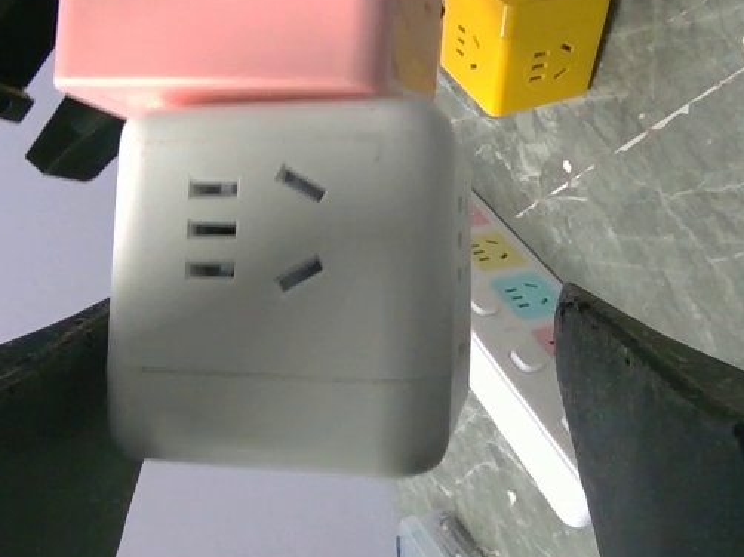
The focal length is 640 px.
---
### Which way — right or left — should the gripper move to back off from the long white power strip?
left

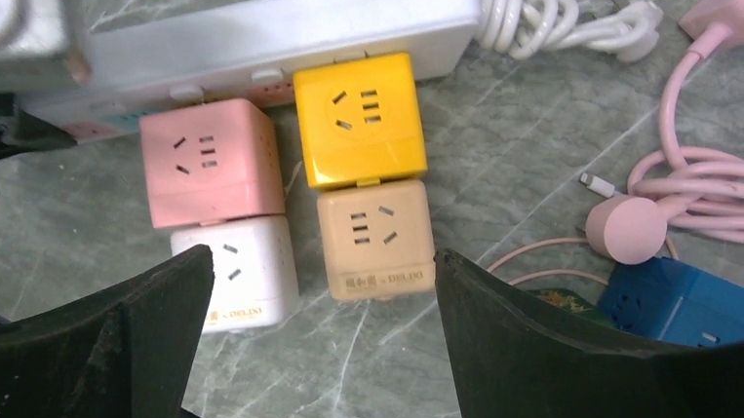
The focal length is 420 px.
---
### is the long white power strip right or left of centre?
left

